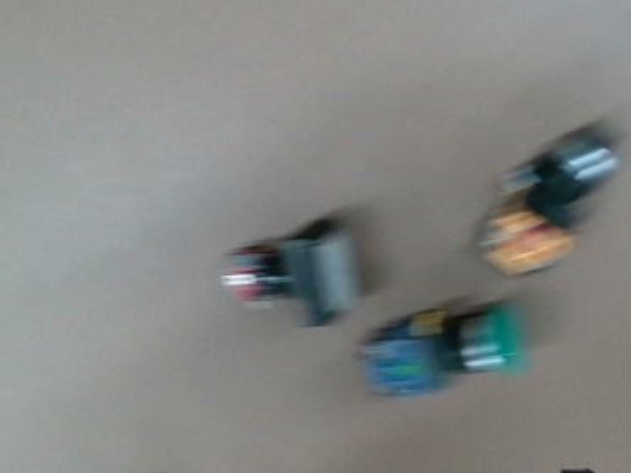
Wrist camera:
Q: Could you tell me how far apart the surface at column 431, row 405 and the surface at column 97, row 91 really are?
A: 25.6 centimeters
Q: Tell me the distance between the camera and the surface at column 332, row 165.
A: 35.1 centimeters
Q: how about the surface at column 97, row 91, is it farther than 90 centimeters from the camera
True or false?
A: False
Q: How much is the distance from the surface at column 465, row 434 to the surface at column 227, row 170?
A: 20.5 centimeters
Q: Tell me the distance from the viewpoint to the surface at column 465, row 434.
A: 38.1 centimeters
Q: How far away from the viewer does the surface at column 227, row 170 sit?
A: 36.8 centimeters
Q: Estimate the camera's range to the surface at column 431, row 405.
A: 38.0 centimeters
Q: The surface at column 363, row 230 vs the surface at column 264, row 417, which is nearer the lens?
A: The surface at column 363, row 230
